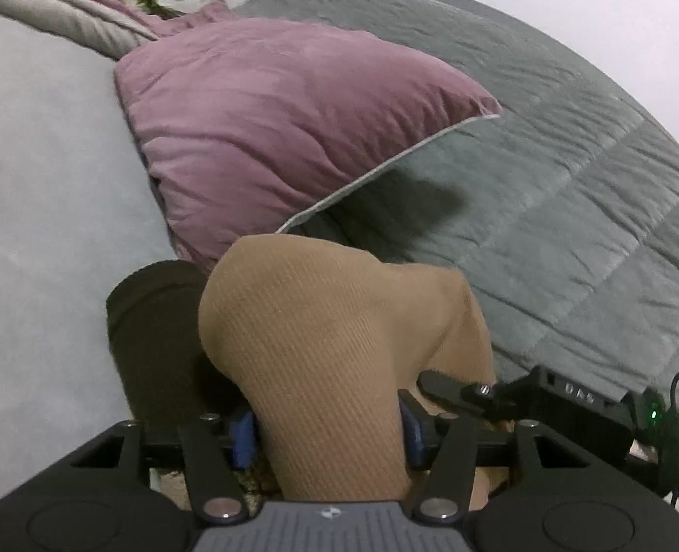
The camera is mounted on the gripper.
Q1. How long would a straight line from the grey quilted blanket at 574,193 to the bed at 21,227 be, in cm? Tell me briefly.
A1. About 63.2 cm.

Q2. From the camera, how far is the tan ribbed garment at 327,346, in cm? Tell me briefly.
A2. Roughly 11.3 cm from the viewpoint.

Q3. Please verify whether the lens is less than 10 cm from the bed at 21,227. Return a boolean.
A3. false

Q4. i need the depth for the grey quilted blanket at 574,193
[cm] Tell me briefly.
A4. Maybe 44.0 cm.

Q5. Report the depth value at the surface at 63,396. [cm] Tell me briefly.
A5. Roughly 15.9 cm.

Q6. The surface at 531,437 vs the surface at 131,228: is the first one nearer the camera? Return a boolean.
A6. true

